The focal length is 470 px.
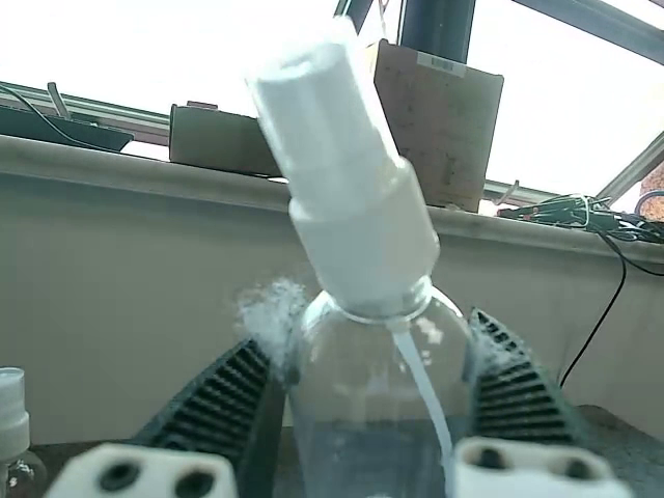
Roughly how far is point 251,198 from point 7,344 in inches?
9.57

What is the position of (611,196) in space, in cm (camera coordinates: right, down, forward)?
(62.0, -11.4, 104.2)

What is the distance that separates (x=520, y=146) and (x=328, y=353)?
0.97 metres

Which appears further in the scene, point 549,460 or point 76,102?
point 76,102

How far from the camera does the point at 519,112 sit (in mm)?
930

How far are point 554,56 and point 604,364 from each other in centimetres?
57.5

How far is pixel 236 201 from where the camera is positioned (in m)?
0.44

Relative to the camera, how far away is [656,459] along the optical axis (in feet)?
1.77

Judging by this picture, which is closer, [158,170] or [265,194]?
[158,170]

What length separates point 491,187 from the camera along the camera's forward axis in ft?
3.14

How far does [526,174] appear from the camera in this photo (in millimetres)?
992

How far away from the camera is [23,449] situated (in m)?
0.23

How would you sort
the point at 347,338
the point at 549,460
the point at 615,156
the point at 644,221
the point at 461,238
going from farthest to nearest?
the point at 615,156
the point at 644,221
the point at 461,238
the point at 347,338
the point at 549,460

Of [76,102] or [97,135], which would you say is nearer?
[97,135]

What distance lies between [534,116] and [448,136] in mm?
461

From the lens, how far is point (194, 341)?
0.46 metres

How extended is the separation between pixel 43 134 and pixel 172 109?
10.6cm

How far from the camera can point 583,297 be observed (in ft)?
2.25

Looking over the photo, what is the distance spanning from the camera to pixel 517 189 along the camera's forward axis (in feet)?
3.22

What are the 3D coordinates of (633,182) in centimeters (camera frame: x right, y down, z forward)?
(66.5, -14.5, 103.5)

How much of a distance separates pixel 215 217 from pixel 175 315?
103 mm

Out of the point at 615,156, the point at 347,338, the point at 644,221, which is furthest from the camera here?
the point at 615,156

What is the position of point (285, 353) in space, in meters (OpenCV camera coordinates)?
(-0.011, 0.025, 0.111)
